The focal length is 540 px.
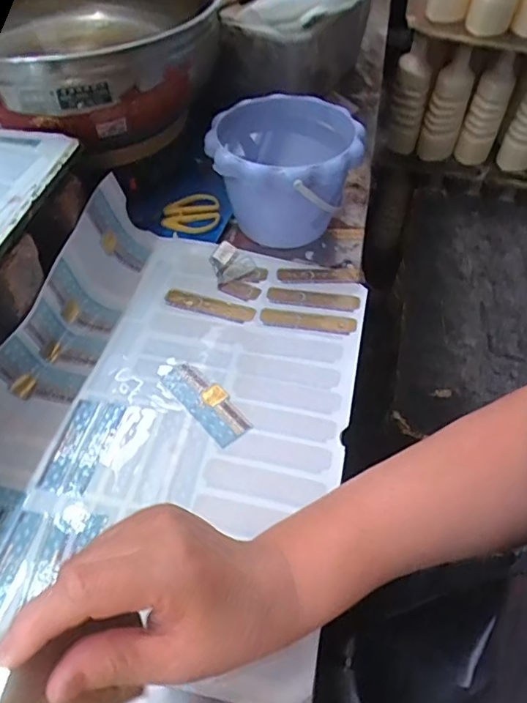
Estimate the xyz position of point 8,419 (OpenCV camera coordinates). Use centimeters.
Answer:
(-21.0, 5.6, 44.6)

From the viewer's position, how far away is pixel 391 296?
1.250m

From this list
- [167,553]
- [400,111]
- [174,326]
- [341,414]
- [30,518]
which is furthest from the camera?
[400,111]

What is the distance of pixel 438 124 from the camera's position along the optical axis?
118.1 centimetres

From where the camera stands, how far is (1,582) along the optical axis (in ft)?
1.224

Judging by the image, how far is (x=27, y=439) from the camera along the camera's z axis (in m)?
0.439

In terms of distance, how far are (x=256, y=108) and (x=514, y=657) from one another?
568 mm

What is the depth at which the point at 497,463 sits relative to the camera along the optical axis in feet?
1.060

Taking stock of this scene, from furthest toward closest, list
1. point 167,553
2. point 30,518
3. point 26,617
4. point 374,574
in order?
point 30,518, point 374,574, point 167,553, point 26,617

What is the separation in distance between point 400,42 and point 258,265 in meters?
0.743

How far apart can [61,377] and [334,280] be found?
0.284 metres

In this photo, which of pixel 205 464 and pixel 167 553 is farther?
pixel 205 464

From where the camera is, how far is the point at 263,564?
0.930ft

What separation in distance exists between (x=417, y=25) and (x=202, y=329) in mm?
812

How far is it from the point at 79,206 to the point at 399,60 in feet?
2.786

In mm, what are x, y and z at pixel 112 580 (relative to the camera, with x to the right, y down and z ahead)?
(-64, 98, 231)

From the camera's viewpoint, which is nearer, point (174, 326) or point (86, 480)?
point (86, 480)

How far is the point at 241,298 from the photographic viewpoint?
54.5 centimetres

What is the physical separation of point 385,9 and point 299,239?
0.583 meters

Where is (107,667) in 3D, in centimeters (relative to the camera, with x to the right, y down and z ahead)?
(-6.7, 13.5, 23.2)

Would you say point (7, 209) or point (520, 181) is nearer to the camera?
point (7, 209)

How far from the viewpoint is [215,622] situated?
0.251 metres

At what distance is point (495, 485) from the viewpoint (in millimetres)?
317
